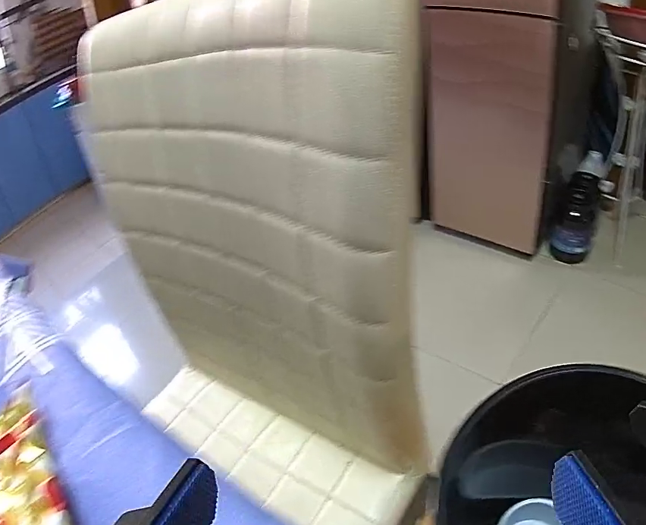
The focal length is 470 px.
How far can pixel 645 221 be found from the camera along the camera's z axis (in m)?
1.554

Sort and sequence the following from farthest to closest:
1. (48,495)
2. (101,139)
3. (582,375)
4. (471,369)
(471,369) → (101,139) → (582,375) → (48,495)

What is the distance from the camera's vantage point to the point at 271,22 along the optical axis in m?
0.284

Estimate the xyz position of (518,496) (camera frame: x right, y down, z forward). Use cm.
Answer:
(19.5, 23.3, 39.6)

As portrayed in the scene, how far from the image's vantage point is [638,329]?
44.73 inches

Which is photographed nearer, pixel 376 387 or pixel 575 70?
pixel 376 387

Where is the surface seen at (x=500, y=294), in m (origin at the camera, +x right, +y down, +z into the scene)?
(0.542, 0.091, 1.352)

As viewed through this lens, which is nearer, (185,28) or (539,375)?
(539,375)

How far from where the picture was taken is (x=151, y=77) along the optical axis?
1.280ft

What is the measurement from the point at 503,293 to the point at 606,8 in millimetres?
978

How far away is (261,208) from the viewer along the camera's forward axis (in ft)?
1.220

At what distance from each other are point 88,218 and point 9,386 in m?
2.419

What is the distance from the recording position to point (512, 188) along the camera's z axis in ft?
4.450

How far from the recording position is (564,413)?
31.0cm

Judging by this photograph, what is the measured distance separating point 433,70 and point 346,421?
1.166 m

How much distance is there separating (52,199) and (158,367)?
2.026 metres

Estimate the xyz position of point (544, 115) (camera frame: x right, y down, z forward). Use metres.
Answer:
(0.595, -0.430, 1.152)

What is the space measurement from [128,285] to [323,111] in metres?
1.704

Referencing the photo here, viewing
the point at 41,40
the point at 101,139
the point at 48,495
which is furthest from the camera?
the point at 41,40

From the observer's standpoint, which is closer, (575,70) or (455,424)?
(455,424)

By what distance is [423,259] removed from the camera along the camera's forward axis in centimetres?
154.9

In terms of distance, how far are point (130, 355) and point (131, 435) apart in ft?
4.409

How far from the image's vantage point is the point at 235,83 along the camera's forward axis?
33.0 cm
